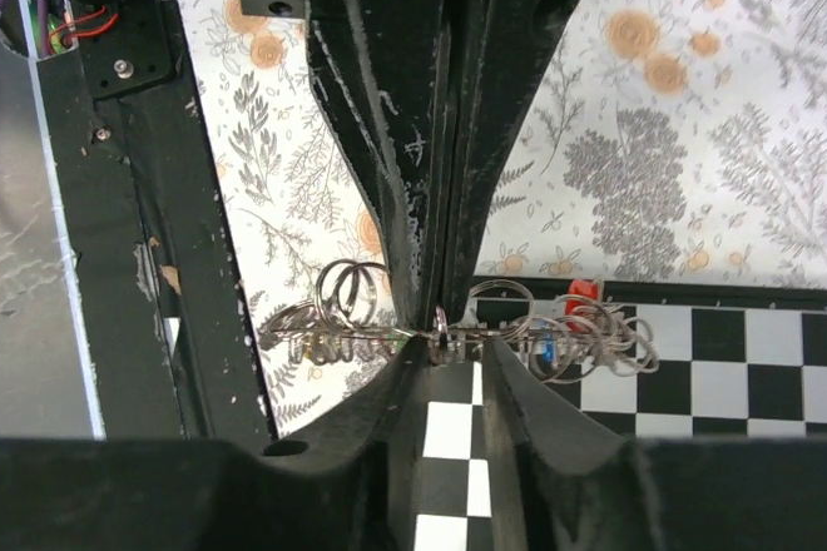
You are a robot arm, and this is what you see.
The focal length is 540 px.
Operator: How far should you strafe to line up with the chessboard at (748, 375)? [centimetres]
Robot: 19.0 cm to the right.
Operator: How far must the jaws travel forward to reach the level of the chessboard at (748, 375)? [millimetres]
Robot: About 96 mm.
